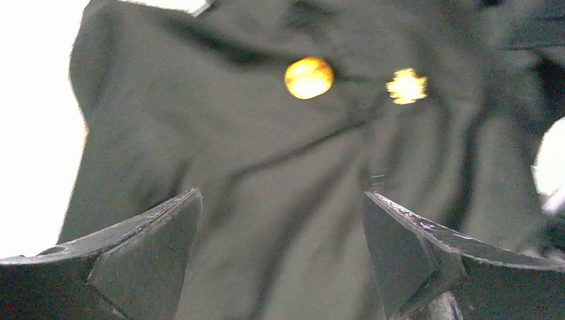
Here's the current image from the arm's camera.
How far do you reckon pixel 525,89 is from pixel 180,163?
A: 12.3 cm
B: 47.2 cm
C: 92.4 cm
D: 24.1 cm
B
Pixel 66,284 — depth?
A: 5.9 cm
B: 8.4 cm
A
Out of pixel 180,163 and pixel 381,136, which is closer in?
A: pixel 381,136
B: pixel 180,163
B
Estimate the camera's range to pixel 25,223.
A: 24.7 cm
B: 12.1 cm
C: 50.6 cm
A
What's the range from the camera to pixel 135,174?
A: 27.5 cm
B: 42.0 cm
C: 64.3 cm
A
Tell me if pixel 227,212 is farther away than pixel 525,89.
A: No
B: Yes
A
